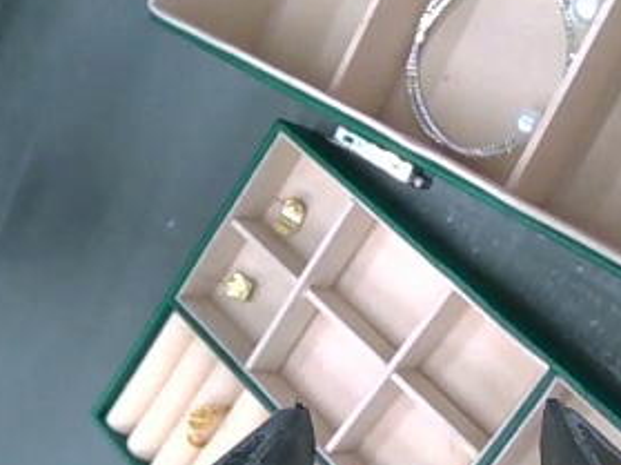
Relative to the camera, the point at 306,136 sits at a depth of 35.4 cm.
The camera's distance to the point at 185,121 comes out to 40.9 cm.
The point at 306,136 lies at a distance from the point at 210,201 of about 6.4 cm.
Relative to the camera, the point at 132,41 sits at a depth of 43.3 cm.
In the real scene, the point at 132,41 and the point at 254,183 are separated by 12.0 cm, point to point.
